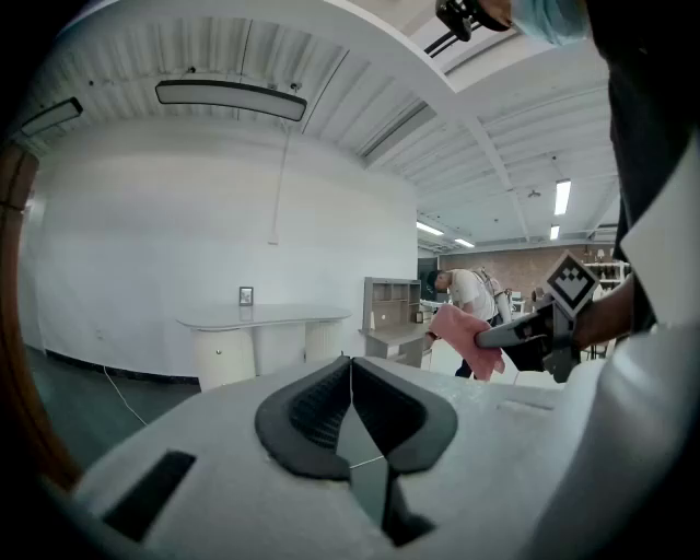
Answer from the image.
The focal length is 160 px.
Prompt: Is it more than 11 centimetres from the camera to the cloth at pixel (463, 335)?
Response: Yes.

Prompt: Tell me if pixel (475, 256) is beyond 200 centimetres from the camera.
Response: Yes.

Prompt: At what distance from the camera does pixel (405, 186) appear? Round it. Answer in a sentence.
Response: The range from the camera to pixel (405, 186) is 232 centimetres.

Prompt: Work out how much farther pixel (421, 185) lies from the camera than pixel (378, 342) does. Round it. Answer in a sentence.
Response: The depth of pixel (421, 185) exceeds that of pixel (378, 342) by 90 centimetres.

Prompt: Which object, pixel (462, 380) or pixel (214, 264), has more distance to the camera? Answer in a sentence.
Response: Of pixel (462, 380) and pixel (214, 264), the more distant from the viewpoint is pixel (214, 264).

